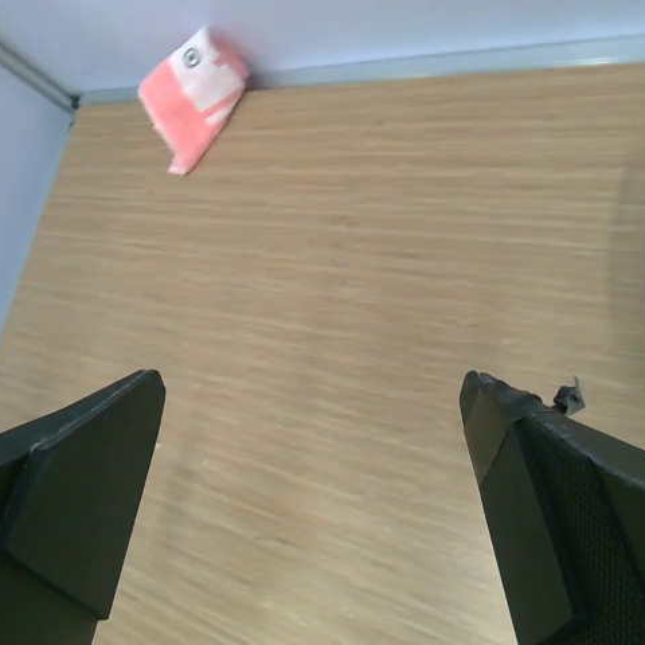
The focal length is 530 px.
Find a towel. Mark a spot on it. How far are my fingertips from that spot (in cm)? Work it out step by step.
Where the fingertips would meet: at (309, 385), depth ≈ 14.9 cm
Towel: at (190, 94), depth ≈ 61.3 cm
Ahead = object depth − fingertip depth = 61.3 − 14.9 = 46.4 cm
Right of the fingertips ≈ -14.8 cm
Down from the fingertips ≈ -28.4 cm
Total distance = √(ahead² + right² + down²) = √(46.4² + (-14.8)² + (-28.4)²) = 56.4 cm
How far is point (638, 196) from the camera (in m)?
0.418
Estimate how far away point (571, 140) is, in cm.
45.3
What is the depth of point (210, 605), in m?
0.491
